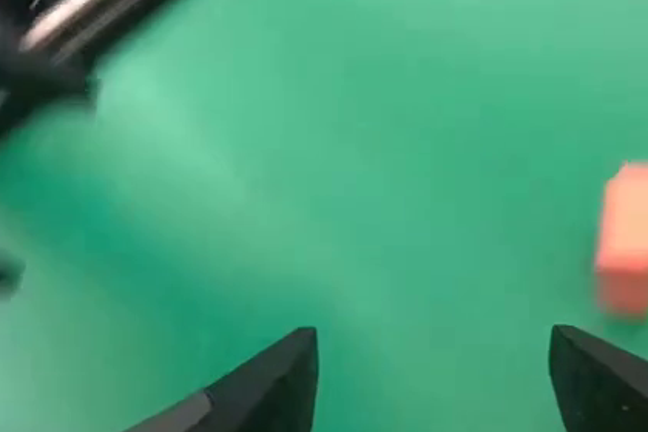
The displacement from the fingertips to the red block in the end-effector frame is 5.6 cm right, 1.8 cm up and 3.1 cm forward.
